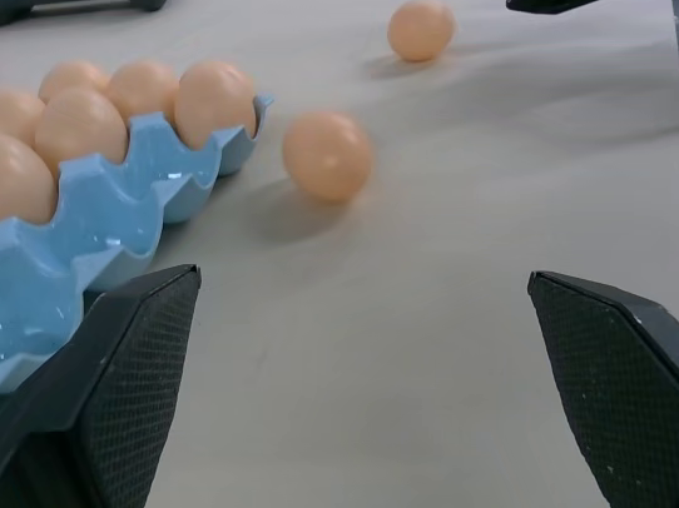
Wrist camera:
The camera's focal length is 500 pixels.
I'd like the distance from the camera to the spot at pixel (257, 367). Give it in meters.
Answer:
0.170 meters
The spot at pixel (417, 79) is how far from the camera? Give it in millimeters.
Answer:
332 millimeters
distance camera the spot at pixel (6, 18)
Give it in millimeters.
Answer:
517 millimeters
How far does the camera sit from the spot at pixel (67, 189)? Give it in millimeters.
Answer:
202 millimeters
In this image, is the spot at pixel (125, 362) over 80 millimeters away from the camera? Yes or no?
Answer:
No
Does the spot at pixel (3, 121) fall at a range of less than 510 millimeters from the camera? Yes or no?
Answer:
Yes
